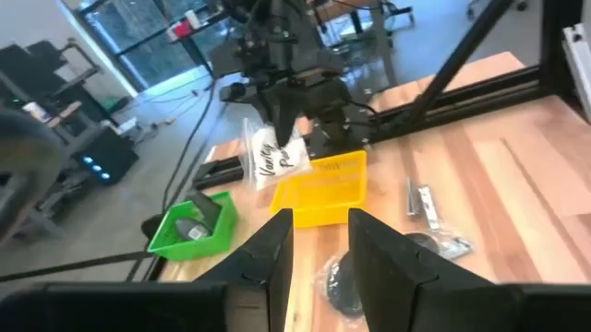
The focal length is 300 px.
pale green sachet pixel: Can't see any pale green sachet.
